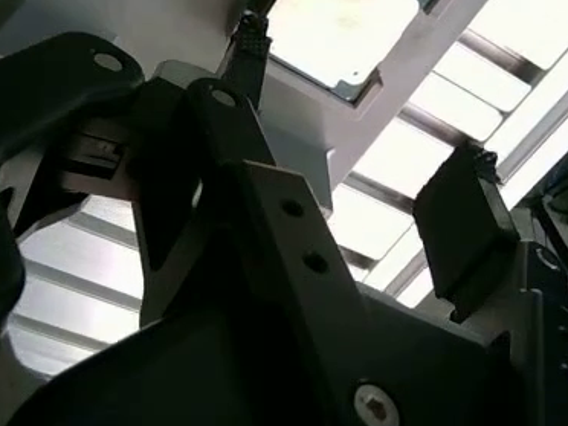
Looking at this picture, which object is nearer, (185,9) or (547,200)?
(185,9)

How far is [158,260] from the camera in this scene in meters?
0.106

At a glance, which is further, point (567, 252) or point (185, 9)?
point (567, 252)

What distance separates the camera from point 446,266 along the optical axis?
0.132m

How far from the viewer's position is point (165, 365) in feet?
0.220

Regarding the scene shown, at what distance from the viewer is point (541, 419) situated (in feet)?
0.242

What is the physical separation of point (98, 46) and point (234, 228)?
0.045m

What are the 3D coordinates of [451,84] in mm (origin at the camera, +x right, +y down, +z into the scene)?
(68, -52, 240)

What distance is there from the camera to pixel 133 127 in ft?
0.336

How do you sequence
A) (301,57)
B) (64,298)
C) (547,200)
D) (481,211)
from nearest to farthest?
(481,211) < (301,57) < (64,298) < (547,200)

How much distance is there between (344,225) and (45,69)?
20.5 centimetres

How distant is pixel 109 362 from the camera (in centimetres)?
6.6

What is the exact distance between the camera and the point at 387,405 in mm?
66

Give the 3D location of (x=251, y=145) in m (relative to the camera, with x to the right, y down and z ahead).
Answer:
(-0.005, -0.011, 0.101)

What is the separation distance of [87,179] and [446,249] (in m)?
0.077

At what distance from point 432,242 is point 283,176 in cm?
6.0

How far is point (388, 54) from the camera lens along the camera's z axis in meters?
0.223
